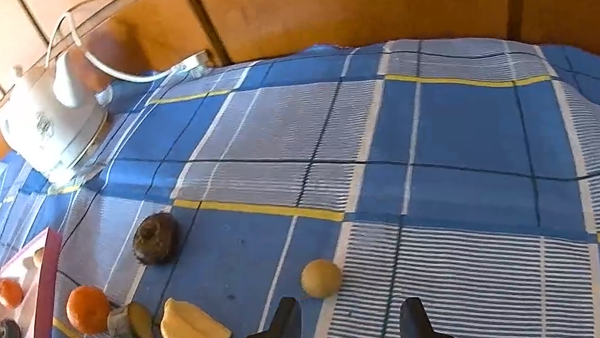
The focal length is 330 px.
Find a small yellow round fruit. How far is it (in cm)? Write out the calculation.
Position in the image: (322, 278)
Edges: (301, 278), (341, 278)
Span in pixels = 341 - 301 = 40 px
Physical span ~ 2.5 cm
Depth = focal length * physical span / span in pixels = 330 * 2.5 / 40 = 20.6 cm
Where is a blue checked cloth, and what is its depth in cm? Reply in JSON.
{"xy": [584, 216], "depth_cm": 19.0}
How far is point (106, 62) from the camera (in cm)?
42.4
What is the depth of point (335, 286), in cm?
19.7
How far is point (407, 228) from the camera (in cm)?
21.8
